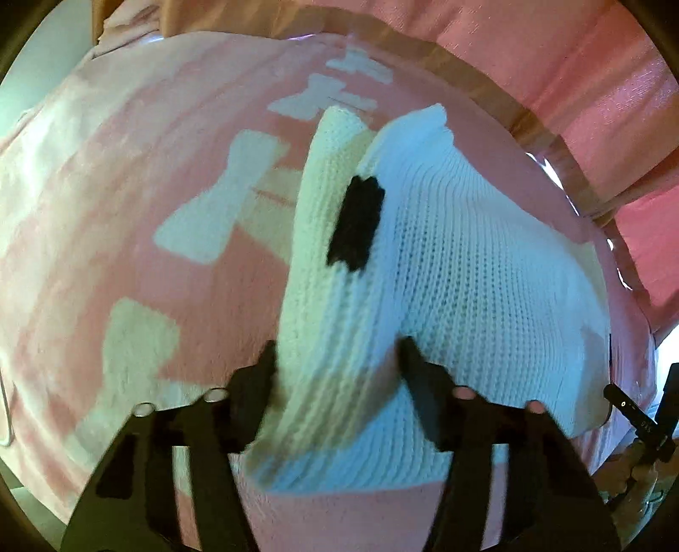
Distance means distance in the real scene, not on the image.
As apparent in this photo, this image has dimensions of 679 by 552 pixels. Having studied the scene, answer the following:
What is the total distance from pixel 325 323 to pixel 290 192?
10.4 centimetres

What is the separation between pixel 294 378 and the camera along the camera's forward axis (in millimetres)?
103

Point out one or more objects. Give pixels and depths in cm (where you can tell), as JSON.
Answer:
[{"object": "pink blanket", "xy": [105, 169]}, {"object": "white knitted garment", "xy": [445, 262], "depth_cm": 16.6}]

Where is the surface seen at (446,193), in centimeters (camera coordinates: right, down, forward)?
(8.9, -6.7, 19.3)

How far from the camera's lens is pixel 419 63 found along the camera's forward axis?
0.315 metres

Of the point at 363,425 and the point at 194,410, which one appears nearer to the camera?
the point at 194,410

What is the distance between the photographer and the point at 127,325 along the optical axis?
0.108 meters

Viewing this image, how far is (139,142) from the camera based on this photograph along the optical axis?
14.3 cm

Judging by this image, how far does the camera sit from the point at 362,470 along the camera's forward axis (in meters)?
0.100

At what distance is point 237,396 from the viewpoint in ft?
0.249

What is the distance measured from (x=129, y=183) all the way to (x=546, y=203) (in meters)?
0.556

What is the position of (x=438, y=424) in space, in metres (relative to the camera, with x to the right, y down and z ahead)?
(0.031, 0.046, 0.066)

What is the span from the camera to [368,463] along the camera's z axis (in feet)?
0.334

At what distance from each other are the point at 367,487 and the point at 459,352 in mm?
95

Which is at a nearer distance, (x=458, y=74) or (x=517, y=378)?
(x=517, y=378)

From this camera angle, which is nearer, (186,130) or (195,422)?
(195,422)

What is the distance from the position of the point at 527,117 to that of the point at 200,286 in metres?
0.580

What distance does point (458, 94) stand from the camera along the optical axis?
34.2cm
